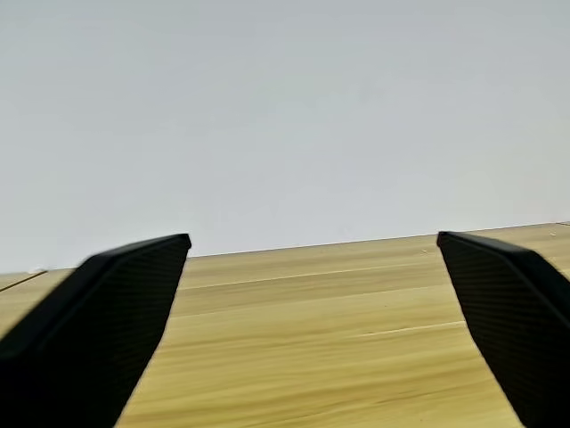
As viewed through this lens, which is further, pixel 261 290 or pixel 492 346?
pixel 261 290

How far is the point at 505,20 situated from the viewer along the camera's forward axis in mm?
658

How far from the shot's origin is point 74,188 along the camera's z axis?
0.624 metres

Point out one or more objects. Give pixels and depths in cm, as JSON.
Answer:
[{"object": "plain pale wall", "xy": [285, 116], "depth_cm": 66.1}]

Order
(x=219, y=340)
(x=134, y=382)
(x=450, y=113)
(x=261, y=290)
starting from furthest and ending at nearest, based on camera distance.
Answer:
(x=450, y=113)
(x=261, y=290)
(x=219, y=340)
(x=134, y=382)

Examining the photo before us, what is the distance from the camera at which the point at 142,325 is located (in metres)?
0.065

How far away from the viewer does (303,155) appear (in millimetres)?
683

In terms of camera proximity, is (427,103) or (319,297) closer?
(319,297)

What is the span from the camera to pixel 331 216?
72.8 cm

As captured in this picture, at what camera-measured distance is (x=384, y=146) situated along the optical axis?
705mm

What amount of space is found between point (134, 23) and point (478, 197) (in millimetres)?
945

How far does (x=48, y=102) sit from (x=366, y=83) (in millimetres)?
713

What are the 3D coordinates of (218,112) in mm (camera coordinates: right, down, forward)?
(-176, -273, 638)

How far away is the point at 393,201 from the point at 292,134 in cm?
32.6

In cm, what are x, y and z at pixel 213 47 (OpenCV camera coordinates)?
(-17.3, -39.1, 58.6)

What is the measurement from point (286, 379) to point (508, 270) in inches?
11.45

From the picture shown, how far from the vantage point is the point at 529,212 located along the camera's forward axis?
2.625 feet

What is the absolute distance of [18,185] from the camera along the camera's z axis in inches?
23.75
